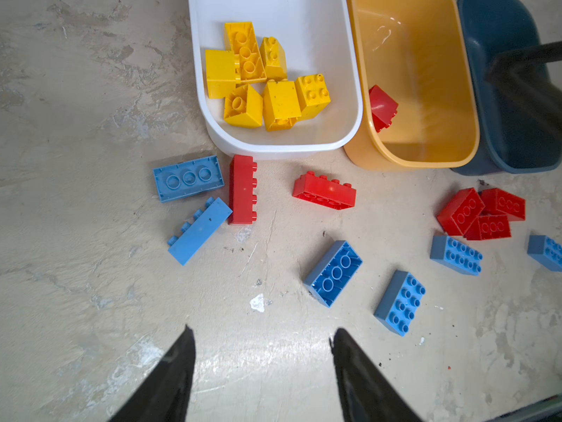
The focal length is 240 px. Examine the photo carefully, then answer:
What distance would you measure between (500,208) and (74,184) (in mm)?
535

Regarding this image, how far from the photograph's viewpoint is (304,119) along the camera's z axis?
28.6cm

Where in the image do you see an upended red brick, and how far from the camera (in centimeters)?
(242, 189), 22.7 centimeters

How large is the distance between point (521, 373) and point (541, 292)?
0.12m

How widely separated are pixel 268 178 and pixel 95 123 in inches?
7.02

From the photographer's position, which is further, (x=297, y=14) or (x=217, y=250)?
(x=297, y=14)

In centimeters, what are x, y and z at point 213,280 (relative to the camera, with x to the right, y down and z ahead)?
(-7.0, 6.6, 23.8)

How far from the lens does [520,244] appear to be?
40.2 cm

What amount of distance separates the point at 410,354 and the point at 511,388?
18.5cm

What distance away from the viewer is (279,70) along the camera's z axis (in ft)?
0.85

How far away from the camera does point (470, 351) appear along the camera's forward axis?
34.3cm

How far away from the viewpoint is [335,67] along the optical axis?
0.27 m

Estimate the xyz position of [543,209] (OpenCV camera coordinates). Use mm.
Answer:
(450, -4, 434)

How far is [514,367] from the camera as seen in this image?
367mm

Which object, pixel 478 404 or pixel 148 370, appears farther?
pixel 478 404

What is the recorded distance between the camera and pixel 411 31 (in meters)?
0.35

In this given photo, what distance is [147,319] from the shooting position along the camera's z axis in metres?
0.21
